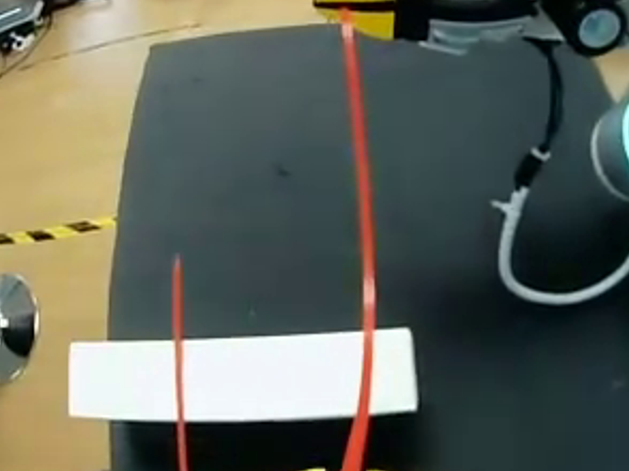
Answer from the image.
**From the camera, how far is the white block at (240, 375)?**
Its depth is about 12.6 inches.

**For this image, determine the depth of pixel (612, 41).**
Somewhere near 9.0 inches.

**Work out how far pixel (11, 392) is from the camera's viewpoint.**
I'd say 46.4 inches.

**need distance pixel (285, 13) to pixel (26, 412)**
~70.2 inches

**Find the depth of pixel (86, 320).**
The camera is 49.9 inches from pixel (86, 320).

